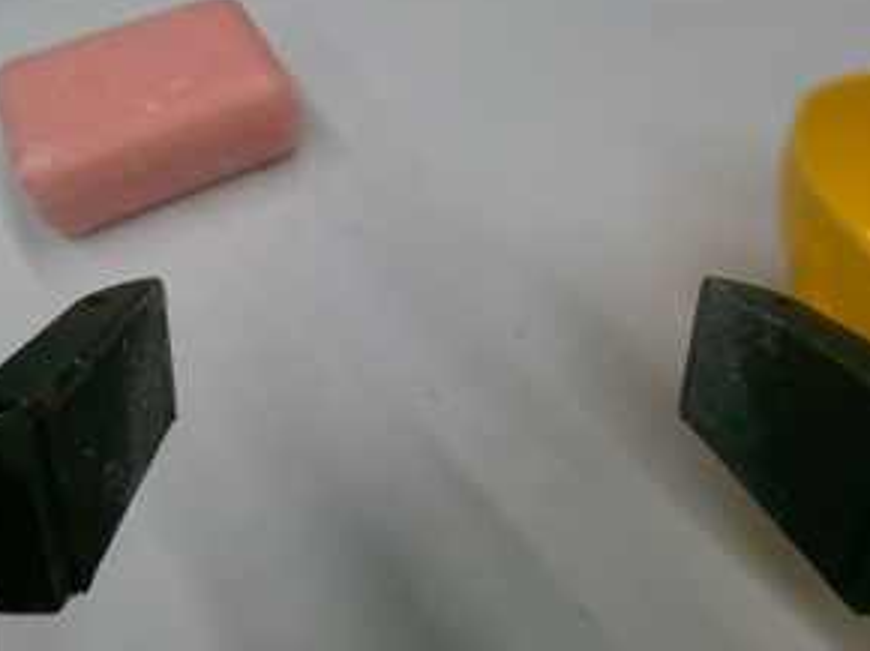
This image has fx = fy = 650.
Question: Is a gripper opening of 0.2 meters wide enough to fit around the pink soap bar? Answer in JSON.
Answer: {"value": true}

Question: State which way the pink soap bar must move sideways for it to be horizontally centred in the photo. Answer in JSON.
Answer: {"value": "right"}

